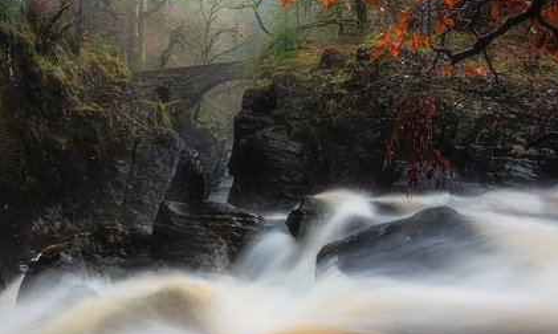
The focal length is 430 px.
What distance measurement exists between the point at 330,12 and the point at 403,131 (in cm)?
1134

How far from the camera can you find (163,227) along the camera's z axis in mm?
7480

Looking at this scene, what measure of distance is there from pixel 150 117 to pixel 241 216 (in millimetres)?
8453

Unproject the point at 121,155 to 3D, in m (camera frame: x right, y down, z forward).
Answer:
(-4.83, -0.33, 12.61)

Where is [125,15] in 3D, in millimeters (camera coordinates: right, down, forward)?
(-9341, -9229, 24376)

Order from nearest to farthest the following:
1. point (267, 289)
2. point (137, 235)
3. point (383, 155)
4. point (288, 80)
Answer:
point (267, 289), point (137, 235), point (383, 155), point (288, 80)

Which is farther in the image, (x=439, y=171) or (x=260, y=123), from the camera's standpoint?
(x=260, y=123)

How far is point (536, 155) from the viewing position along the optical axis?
858 centimetres

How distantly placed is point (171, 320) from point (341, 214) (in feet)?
12.2

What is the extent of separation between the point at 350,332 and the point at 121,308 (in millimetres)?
2935

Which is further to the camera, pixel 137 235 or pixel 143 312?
pixel 137 235

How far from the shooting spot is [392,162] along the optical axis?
31.1 ft

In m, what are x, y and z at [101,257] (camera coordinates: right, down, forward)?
(-3.06, 1.55, 7.19)

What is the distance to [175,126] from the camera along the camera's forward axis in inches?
787

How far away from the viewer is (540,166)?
27.8 feet

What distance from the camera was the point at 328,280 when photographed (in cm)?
586

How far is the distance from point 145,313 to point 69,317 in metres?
1.07

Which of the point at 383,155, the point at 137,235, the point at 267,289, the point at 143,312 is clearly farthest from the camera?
the point at 383,155

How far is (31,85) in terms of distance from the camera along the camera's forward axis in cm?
1078

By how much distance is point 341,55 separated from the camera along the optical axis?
39.1 feet

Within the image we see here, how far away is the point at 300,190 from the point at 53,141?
22.0 ft

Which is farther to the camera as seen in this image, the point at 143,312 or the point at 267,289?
the point at 267,289

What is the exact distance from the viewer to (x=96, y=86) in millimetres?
13506
